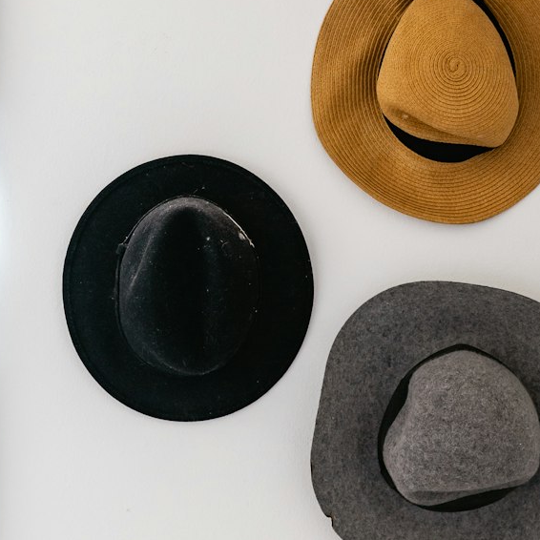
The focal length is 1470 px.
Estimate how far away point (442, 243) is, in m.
1.99
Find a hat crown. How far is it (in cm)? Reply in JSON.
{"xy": [187, 287], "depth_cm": 182.7}
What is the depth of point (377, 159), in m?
1.97
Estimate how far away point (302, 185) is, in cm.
198.8
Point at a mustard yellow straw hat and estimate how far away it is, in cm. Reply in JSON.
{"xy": [446, 76], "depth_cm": 183.5}
